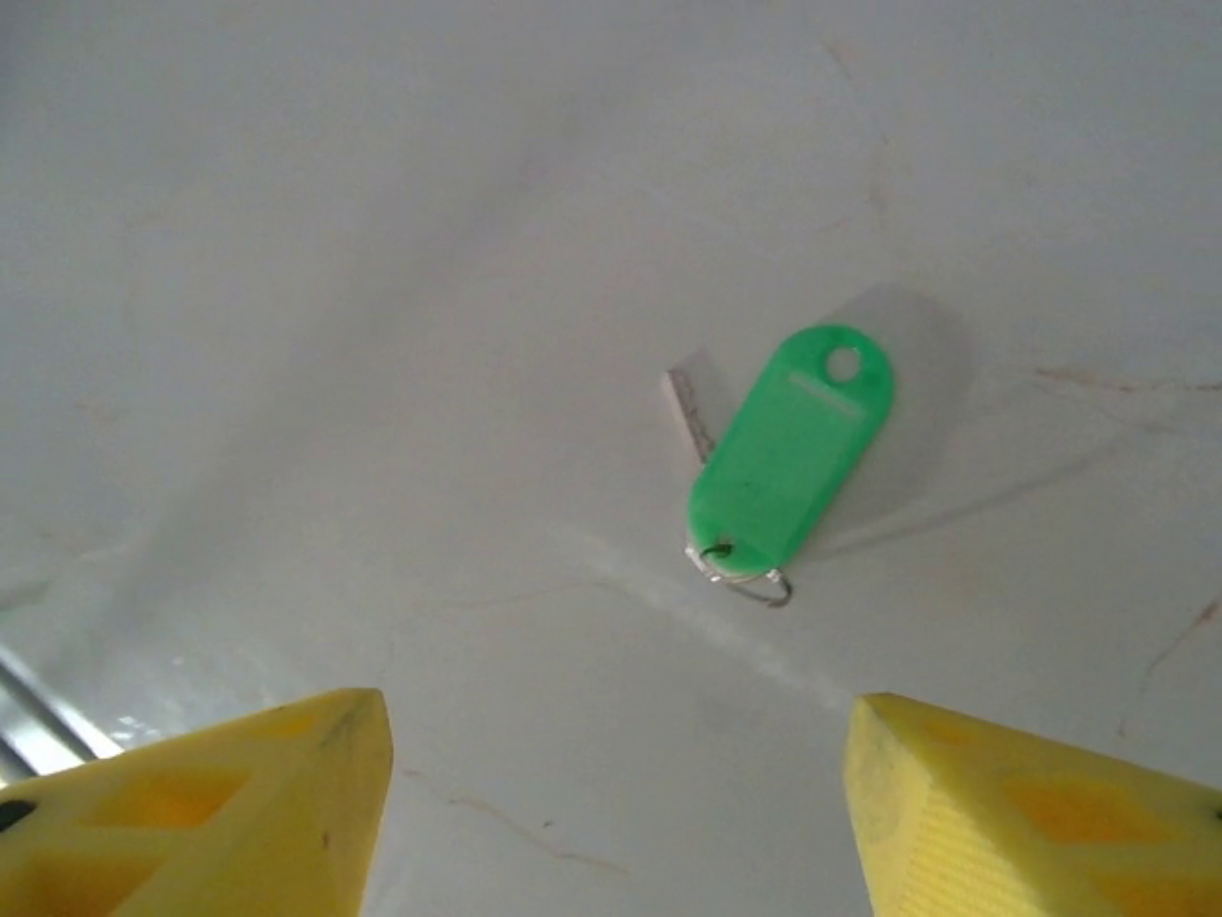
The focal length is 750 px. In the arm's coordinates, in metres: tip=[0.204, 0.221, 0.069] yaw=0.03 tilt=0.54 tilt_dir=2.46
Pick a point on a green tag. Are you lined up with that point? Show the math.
Green tag: at (816, 405)
Spot straight below the gripper: (737, 600)
Error right in the image ≈ 0.014 m
Error up in the image ≈ 0.038 m
Image right, in the arm's axes = (cos(yaw), sin(yaw)) = (cos(0.03), sin(0.03)) = (1.000, 0.030)
Image up, in the arm's axes = (-sin(yaw), cos(yaw)) = (-0.030, 1.000)
Move = error right × image right + error up × image up = 0.014 × (1.000, 0.030) + 0.038 × (-0.030, 1.000) = (0.013, 0.038) m
Target = tip + move = (0.204, 0.221) + (0.013, 0.038) = (0.217, 0.259) m
Length of the move = √(0.013² + 0.038²) = 0.040 m
Lined up (within 0.02 m)? 0.040 ≥ 0.02, so no
